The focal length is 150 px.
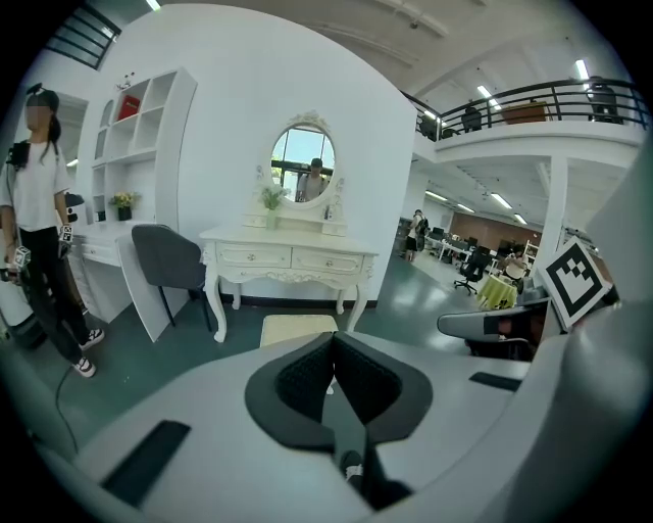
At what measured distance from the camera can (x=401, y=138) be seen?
1.031 metres

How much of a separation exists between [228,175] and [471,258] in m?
4.561

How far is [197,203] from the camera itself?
0.931 m

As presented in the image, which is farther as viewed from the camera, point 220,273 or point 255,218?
point 255,218

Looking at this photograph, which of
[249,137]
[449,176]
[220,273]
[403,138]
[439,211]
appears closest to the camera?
[220,273]

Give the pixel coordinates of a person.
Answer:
(40, 215)

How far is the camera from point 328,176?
41.93 inches

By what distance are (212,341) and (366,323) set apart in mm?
1309

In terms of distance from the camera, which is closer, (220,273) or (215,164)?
(220,273)

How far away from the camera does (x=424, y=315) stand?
1.678m

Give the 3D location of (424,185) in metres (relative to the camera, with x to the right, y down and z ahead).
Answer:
(2.925, -2.247, 3.931)

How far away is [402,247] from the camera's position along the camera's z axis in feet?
13.435

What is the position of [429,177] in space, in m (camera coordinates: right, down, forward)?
(3.085, -2.524, 3.876)

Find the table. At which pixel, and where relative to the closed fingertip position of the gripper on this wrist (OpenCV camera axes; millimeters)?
(288, 259), offset (-217, -54, 696)

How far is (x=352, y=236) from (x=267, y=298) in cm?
93.8

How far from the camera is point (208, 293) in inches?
30.30

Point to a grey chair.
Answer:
(168, 259)

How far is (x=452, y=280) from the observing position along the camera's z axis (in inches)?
129.27

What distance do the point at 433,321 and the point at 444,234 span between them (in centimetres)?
508.6

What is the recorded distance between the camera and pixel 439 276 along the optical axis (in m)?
3.326

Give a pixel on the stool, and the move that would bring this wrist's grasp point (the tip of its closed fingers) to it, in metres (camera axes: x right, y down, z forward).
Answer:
[297, 330], offset (-0.146, 0.268, 0.552)
